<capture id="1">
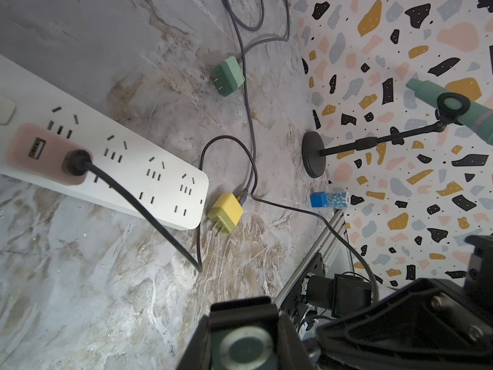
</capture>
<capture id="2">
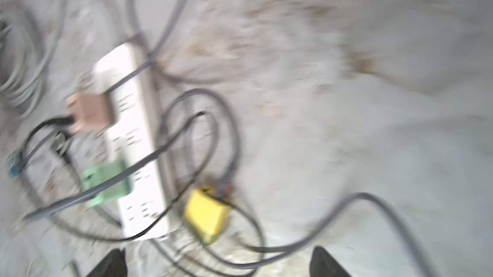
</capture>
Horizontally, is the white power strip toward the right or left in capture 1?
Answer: left
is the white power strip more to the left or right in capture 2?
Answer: left
